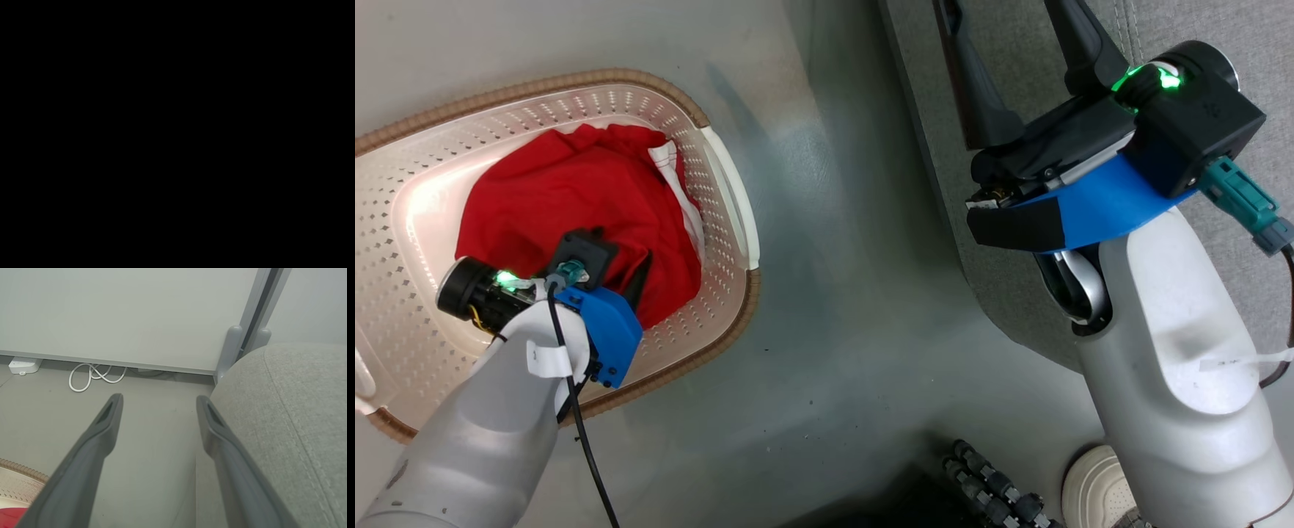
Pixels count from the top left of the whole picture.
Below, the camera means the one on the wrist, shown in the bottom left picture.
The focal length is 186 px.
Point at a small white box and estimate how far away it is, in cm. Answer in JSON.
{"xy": [24, 365], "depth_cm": 67.1}
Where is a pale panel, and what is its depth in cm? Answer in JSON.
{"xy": [90, 304], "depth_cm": 50.9}
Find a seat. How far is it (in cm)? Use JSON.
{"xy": [318, 426], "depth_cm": 13.7}
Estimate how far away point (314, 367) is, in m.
0.186
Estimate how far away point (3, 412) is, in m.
0.547
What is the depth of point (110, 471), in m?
0.442
